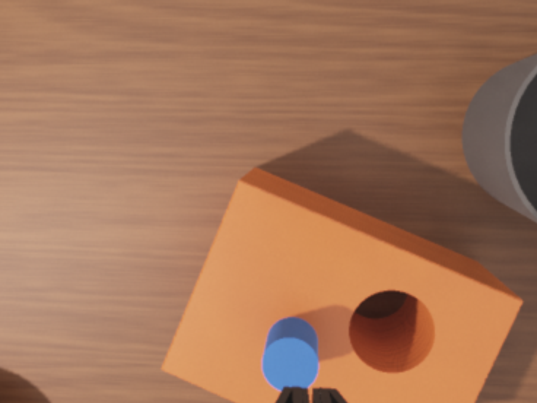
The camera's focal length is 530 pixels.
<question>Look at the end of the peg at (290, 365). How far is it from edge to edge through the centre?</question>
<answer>0.7 in</answer>
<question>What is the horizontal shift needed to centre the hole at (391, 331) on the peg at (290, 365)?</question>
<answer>1.4 in</answer>
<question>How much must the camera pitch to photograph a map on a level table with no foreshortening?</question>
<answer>10 degrees</answer>
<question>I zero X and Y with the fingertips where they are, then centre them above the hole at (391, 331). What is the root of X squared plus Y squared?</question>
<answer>1.4 in</answer>
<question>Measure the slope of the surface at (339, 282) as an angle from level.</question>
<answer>0 degrees</answer>
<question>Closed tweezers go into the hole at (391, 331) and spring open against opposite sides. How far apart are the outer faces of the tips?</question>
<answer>1.2 in</answer>
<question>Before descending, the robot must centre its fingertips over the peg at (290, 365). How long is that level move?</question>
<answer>1.0 in</answer>
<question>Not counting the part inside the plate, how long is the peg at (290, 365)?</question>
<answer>0.7 in</answer>
